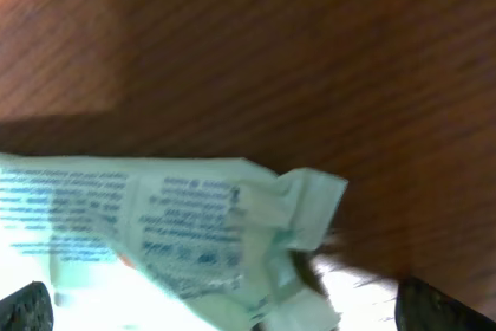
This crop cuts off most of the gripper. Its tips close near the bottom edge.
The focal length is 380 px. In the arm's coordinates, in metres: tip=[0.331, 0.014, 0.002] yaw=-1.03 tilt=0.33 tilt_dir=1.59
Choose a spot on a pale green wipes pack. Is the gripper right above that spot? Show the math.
Pale green wipes pack: pixel (201, 221)
Going straight down, the gripper lands at: (216, 315)
Error right in the image ≈ -0.003 m
Error up in the image ≈ 0.025 m
Image right, in the arm's axes = (cos(yaw), sin(yaw)) = (cos(-1.03), sin(-1.03)) = (0.515, -0.857)
Image up, in the arm's axes = (-sin(yaw), cos(yaw)) = (0.857, 0.515)
Move = error right × image right + error up × image up = -0.003 × (0.515, -0.857) + 0.025 × (0.857, 0.515) = (0.020, 0.015) m
New position = tip + move = (0.331, 0.014) + (0.020, 0.015) = (0.351, 0.029) m
Length of the move = √(0.020² + 0.015²) = 0.025 m
Lined up (within 0.02 m)? 0.025 ≥ 0.02, so no
